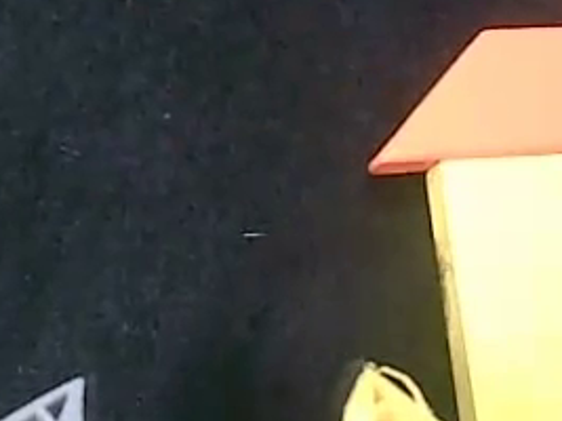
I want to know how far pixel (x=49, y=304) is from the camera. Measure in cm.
16.7
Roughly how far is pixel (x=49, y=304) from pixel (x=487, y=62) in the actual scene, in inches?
3.8
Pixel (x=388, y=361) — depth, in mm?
177
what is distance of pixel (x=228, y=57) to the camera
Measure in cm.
18.6
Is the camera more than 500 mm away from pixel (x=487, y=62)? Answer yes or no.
No
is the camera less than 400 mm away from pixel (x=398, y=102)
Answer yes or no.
Yes
